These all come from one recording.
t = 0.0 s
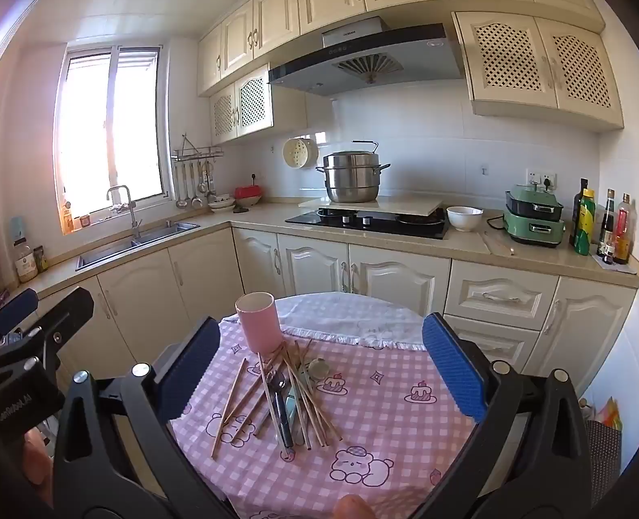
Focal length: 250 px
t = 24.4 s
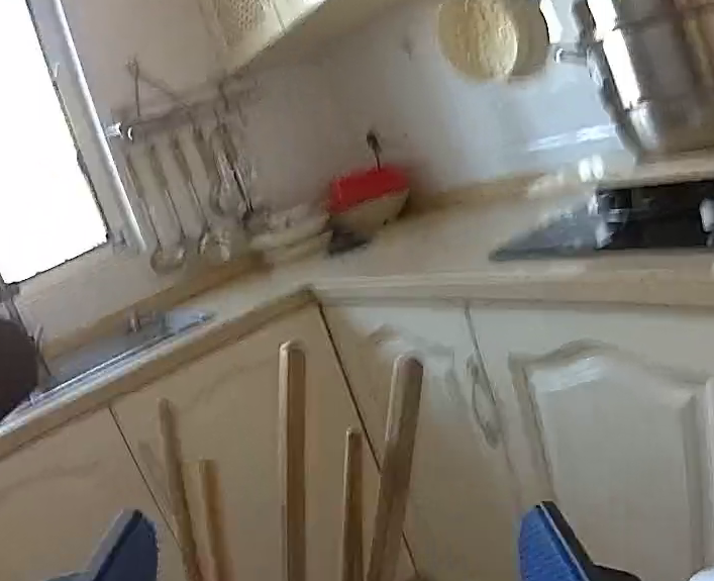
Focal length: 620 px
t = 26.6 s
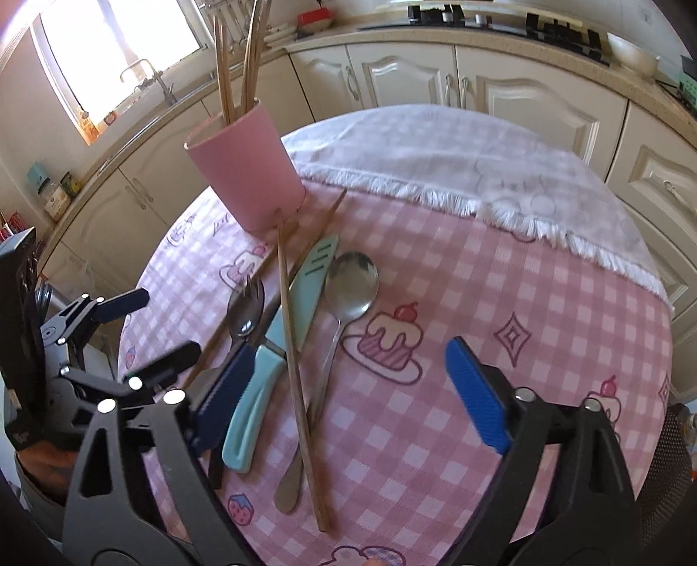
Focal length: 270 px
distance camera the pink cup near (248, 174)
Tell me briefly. Approximately 0.20 m.
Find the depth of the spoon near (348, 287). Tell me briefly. Maybe 0.19 m.
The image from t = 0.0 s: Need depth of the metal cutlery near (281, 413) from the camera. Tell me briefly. About 0.34 m.
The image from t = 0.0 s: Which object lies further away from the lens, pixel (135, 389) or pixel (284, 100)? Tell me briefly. Probably pixel (284, 100).
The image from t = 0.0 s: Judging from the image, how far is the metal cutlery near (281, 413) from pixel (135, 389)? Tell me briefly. Around 0.35 m, point to point.
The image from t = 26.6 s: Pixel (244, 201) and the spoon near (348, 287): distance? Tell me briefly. It comes to 0.13 m.
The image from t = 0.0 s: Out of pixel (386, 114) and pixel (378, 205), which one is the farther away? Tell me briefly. Pixel (386, 114) is more distant.
